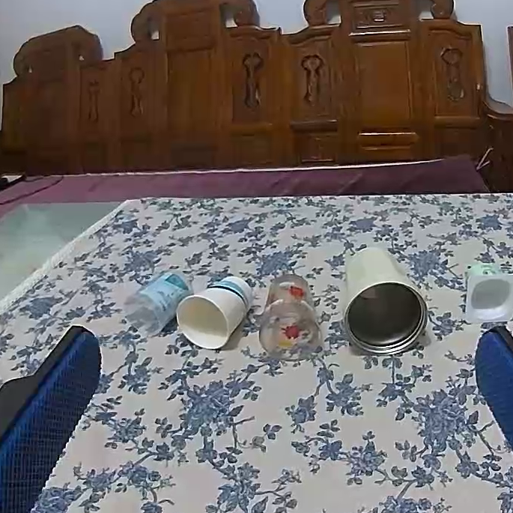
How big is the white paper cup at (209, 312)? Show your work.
True size ≈ 9.7 cm
Endpoints: (190, 341), (235, 277)
Apparent size = √((235 - 190)² + (341 - 277)²) = 78 px
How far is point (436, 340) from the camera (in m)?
0.497
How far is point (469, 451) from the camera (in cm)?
34.1
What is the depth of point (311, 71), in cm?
157.8
